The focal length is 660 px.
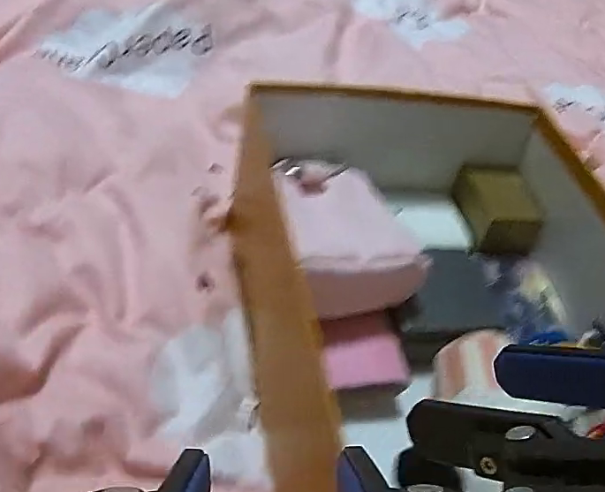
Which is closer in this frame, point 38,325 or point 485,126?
point 38,325

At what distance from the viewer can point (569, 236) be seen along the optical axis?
397 millimetres

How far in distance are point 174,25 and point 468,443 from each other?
488 millimetres

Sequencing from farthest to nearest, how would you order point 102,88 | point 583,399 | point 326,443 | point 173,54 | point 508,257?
point 173,54 → point 102,88 → point 508,257 → point 326,443 → point 583,399

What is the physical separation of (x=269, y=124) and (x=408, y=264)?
0.123 meters

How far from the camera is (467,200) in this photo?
1.452ft

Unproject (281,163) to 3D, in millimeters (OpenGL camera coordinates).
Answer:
(-13, 52, -414)

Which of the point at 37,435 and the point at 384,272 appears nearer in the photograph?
the point at 37,435

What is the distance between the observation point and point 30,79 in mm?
457

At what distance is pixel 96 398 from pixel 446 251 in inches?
9.10

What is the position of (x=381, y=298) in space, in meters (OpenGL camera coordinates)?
(0.042, -0.028, -0.348)

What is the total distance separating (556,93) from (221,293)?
0.439 metres

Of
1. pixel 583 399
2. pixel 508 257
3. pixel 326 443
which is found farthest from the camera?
pixel 508 257

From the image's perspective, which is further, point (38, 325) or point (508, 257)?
point (508, 257)

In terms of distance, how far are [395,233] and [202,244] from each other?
116 mm

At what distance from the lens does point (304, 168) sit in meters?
0.401

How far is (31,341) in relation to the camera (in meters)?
0.301

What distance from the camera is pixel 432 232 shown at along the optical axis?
43.2cm

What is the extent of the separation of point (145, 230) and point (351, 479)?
279mm

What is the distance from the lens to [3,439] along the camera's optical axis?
0.251 m

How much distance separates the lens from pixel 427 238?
1.400ft

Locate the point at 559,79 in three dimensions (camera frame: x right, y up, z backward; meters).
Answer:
(0.276, 0.184, -0.660)

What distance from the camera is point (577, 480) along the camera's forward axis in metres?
0.131
